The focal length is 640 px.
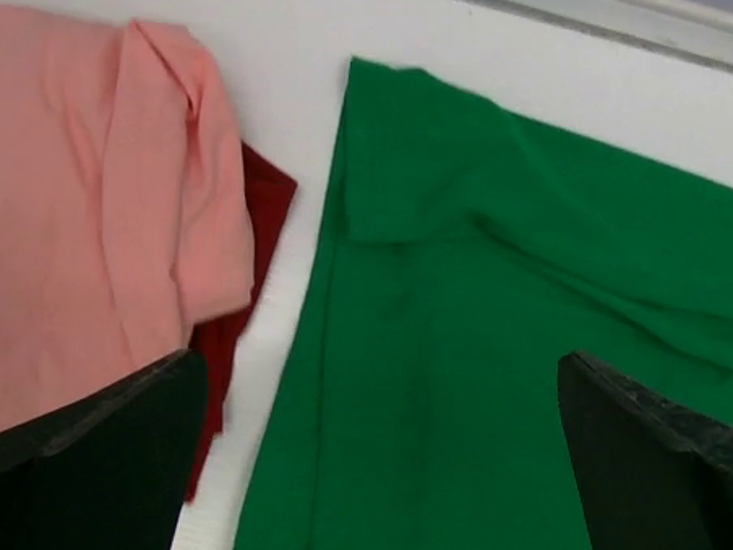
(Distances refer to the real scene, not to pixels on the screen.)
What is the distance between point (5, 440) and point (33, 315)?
22.9 cm

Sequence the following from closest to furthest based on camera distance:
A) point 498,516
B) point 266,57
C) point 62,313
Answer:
point 62,313
point 498,516
point 266,57

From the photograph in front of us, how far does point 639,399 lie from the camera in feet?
0.346

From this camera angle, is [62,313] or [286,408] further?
[286,408]

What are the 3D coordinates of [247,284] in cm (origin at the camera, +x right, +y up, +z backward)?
(-6.1, -0.5, -33.1)

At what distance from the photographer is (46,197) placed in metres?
0.305

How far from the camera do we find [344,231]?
35.5 centimetres

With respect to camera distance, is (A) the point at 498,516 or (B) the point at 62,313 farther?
(A) the point at 498,516

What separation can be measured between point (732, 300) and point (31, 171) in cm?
38.0

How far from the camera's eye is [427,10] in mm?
377

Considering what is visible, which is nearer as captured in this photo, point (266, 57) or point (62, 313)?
point (62, 313)

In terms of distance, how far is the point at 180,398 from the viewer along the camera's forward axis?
0.451 feet

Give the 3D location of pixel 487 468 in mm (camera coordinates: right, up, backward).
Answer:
(67, -106, -343)

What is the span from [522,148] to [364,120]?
9.2cm

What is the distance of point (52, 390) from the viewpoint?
302 mm

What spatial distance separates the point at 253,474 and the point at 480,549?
128 mm

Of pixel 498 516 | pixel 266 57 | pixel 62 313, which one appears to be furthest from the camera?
pixel 266 57

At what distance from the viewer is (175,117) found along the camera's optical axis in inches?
12.50

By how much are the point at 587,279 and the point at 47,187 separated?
0.284 metres

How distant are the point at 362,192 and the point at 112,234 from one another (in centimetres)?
12.9

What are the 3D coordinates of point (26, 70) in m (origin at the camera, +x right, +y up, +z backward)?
(-0.161, 0.097, -0.312)

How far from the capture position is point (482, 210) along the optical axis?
1.155 ft

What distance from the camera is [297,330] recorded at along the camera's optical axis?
1.151ft
